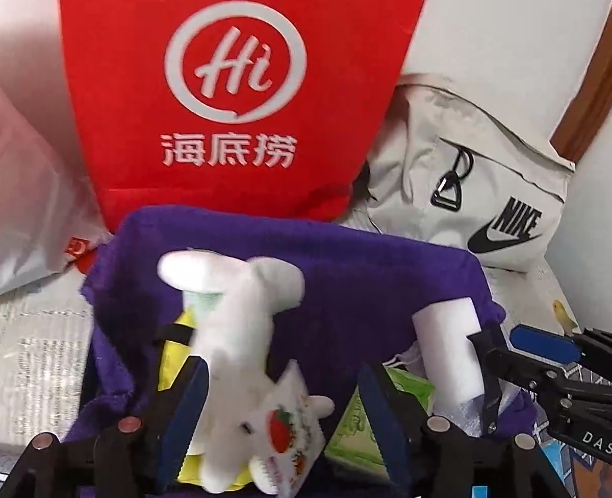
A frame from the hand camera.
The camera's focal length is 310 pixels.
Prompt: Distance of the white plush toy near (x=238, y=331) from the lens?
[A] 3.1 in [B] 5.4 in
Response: B

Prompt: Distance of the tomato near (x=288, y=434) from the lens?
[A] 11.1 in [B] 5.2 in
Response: B

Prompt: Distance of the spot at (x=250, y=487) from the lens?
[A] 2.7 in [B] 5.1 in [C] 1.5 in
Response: B

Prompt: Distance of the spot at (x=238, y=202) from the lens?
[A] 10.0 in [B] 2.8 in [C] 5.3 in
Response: A

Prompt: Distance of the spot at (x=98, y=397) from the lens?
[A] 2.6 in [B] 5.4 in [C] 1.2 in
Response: B

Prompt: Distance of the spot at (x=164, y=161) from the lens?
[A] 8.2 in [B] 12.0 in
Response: A

